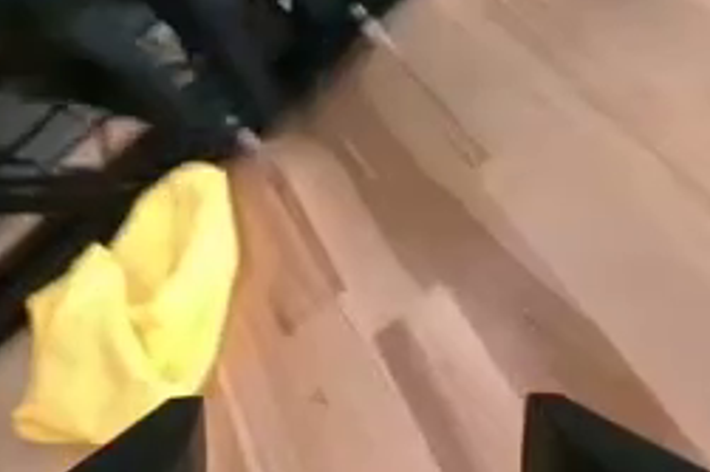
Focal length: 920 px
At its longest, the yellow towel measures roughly eighteen centimetres.
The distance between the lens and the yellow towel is fifty-four centimetres.
